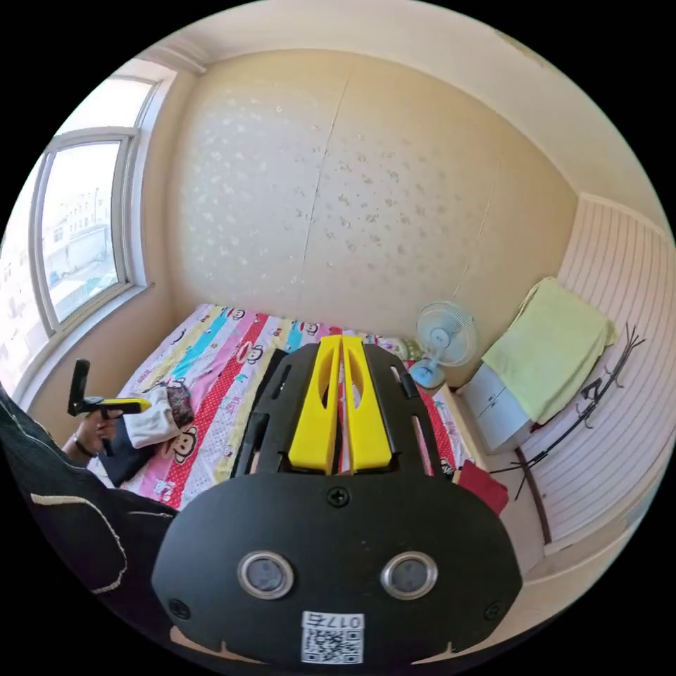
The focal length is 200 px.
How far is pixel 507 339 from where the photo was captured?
1638 mm

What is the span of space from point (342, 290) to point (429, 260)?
73.6cm

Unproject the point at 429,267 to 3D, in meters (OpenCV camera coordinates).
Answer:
(0.722, -0.613, 1.387)

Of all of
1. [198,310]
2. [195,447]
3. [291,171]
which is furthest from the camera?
[198,310]

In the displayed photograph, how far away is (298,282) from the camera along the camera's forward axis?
1.500m

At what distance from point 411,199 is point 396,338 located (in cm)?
113.5

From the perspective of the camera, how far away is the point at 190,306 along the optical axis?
5.352 ft

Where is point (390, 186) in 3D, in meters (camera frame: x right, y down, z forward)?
(0.358, -1.087, 1.070)

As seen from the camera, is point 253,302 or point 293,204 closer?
point 293,204

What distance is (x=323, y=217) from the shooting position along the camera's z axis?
121.9cm

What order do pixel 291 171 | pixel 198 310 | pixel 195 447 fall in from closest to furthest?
pixel 195 447 < pixel 291 171 < pixel 198 310

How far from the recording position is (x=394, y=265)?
1.397m

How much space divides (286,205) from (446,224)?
46.34 inches

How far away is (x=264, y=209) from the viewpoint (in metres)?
1.177

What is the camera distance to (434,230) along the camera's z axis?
1.222 m

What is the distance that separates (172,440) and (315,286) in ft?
4.555

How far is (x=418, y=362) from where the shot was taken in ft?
4.937

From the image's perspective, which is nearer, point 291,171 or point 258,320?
point 291,171

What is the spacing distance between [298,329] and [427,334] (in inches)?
39.13

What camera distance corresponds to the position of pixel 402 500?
43mm

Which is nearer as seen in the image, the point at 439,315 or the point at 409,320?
the point at 439,315

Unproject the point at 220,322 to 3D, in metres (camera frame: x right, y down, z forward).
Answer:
(-0.973, -0.188, 1.452)

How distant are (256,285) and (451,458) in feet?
6.028
